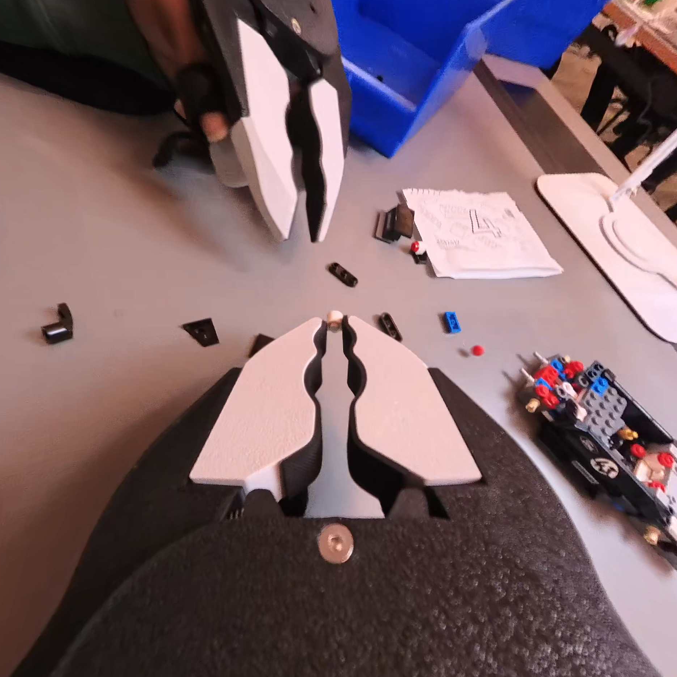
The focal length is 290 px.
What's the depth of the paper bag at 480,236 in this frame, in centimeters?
26.1cm.
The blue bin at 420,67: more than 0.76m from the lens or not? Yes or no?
No.
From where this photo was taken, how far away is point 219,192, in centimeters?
20.9cm.
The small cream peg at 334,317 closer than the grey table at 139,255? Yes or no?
Yes.
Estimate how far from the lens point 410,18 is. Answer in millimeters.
397mm.
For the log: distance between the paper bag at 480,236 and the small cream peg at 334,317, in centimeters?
19.3cm.
